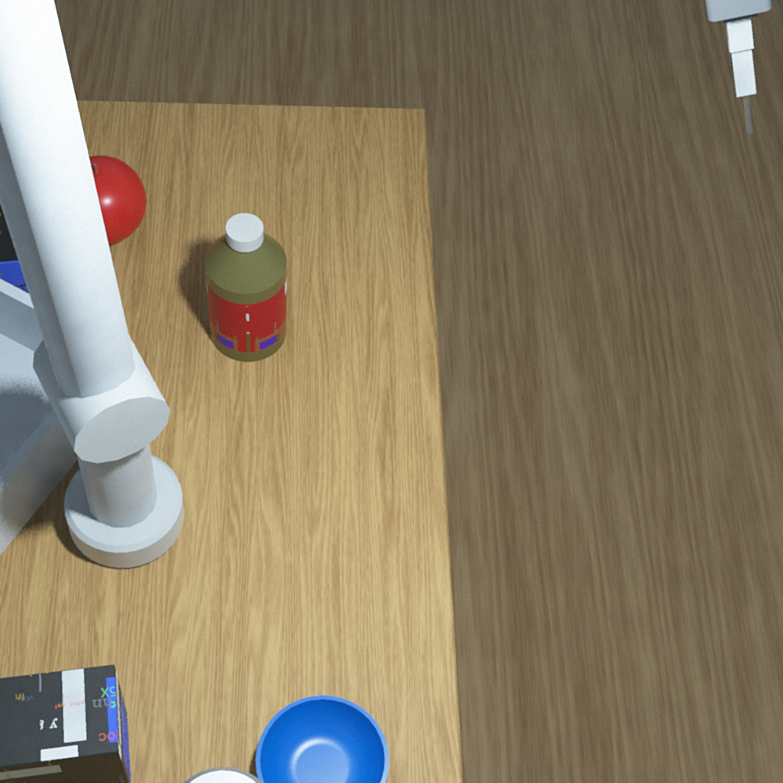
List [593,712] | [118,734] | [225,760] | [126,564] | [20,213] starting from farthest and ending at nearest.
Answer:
[593,712]
[126,564]
[225,760]
[118,734]
[20,213]

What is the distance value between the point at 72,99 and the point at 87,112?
2.200 feet

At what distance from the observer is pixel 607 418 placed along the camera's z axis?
194.2 centimetres

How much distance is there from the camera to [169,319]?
4.116ft

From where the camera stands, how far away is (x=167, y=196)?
1331 millimetres

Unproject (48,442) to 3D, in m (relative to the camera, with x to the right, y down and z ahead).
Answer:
(-0.269, 0.040, 1.105)

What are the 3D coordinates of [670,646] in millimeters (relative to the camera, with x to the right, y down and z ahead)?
(349, 319, 1763)

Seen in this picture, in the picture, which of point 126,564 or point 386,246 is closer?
point 126,564

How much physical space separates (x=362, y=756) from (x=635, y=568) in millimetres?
848

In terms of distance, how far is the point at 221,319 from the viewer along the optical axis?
3.916ft

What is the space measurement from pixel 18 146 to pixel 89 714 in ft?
1.351

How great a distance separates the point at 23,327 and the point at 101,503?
0.688 ft

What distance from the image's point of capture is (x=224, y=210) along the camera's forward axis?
1.327m

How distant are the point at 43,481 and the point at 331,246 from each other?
1.164 ft

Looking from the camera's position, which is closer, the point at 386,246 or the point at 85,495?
the point at 85,495

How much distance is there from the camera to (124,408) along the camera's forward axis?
3.101 feet

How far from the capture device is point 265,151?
137.0 cm

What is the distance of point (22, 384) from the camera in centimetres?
120.4

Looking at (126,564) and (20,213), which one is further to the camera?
(126,564)

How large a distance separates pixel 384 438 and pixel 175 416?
0.587 ft

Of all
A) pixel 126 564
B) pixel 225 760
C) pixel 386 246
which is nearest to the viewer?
pixel 225 760

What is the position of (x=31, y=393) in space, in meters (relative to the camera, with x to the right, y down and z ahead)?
(-0.306, 0.002, 1.200)

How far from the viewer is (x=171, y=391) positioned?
1.213 meters
